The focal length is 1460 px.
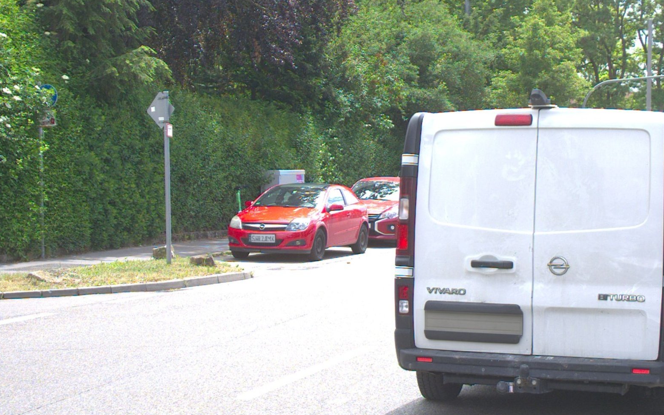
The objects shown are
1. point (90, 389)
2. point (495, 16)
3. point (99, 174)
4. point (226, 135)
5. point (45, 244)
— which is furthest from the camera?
point (495, 16)

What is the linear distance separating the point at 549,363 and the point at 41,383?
163 inches

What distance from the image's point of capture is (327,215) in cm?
2686

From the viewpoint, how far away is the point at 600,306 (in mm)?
8565

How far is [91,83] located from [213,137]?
16.7 ft

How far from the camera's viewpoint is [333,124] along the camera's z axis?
40.5 metres

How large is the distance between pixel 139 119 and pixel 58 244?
13.2ft

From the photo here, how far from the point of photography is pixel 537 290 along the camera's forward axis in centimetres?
870

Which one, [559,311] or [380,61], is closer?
[559,311]

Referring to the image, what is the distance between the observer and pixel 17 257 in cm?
2464

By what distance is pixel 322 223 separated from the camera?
26629 millimetres

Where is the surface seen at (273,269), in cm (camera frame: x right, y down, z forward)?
(-100, 105, 2501)

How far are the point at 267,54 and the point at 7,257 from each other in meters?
16.6

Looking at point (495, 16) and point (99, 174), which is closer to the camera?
point (99, 174)

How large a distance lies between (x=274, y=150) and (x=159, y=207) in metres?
6.55

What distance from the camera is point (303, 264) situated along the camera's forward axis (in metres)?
26.1

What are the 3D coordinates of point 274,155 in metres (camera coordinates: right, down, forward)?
(-1.39, -1.26, 35.34)

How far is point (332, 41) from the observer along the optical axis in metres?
40.6

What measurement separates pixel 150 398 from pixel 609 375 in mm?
3214

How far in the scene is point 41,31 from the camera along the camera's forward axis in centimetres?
2657

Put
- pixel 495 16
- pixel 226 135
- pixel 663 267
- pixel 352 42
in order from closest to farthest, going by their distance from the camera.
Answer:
pixel 663 267
pixel 226 135
pixel 352 42
pixel 495 16

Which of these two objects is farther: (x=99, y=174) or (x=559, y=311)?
(x=99, y=174)

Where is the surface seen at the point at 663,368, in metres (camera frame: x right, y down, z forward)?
(1.92, 0.92, 8.45)
